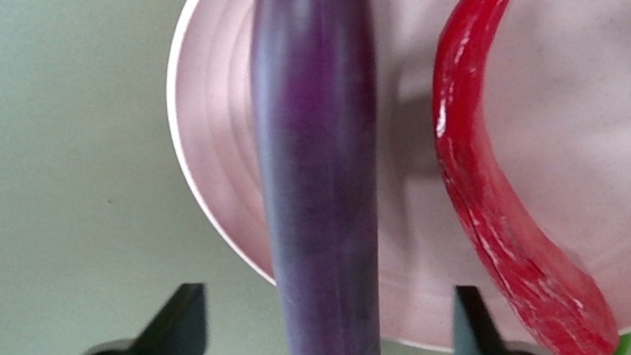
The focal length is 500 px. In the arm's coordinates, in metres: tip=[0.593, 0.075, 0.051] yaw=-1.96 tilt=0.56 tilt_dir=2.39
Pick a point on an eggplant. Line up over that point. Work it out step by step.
Eggplant: at (315, 185)
Spot straight below the gripper: (330, 303)
Error right in the image ≈ -0.003 m
Error up in the image ≈ 0.049 m
Image right, in the arm's axes = (cos(yaw), sin(yaw)) = (cos(-1.96), sin(-1.96)) = (-0.379, -0.925)
Image up, in the arm's axes = (-sin(yaw), cos(yaw)) = (0.925, -0.379)
Move = error right · image right + error up · image up = -0.003 · (-0.379, -0.925) + 0.049 · (0.925, -0.379) = (0.046, -0.016) m
New position = tip + move = (0.593, 0.075) + (0.046, -0.016) = (0.639, 0.059) m
Length of the move = √(0.046² + (-0.016)²) = 0.049 m
Lined up before moving (within 0.02 m)? 0.049 ≥ 0.02, so no
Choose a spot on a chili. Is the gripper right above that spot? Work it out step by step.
Chili: at (495, 172)
Spot straight below the gripper: (330, 303)
Error right in the image ≈ 0.049 m
Error up in the image ≈ 0.028 m
Image right, in the arm's axes = (cos(yaw), sin(yaw)) = (cos(-1.96), sin(-1.96)) = (-0.379, -0.925)
Image up, in the arm's axes = (-sin(yaw), cos(yaw)) = (0.925, -0.379)
Move = error right · image right + error up · image up = 0.049 · (-0.379, -0.925) + 0.028 · (0.925, -0.379) = (0.007, -0.056) m
New position = tip + move = (0.593, 0.075) + (0.007, -0.056) = (0.600, 0.019) m
Length of the move = √(0.007² + (-0.056)²) = 0.056 m
Lined up (within 0.02 m)? 0.056 ≥ 0.02, so no
